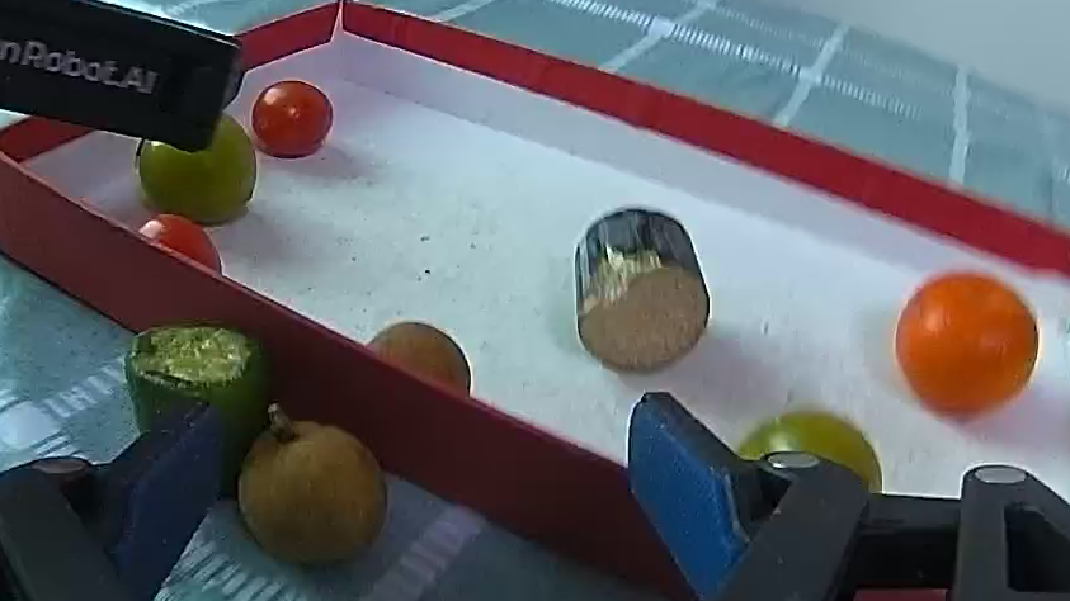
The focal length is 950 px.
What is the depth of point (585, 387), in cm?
23.6
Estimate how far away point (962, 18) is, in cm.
100.3
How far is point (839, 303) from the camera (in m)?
0.284
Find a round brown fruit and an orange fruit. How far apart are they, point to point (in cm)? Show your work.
Round brown fruit: pixel (311, 486), depth ≈ 16.9 cm
Orange fruit: pixel (967, 337), depth ≈ 22.7 cm
Offset in the image plane ≈ 17.0 cm
Depth offset = 22.7 − 16.9 = 5.8 cm
Straight-line distance = √(offset in the image plane² + depth offset²) = √(17.0² + 5.8²) = 18.0 cm
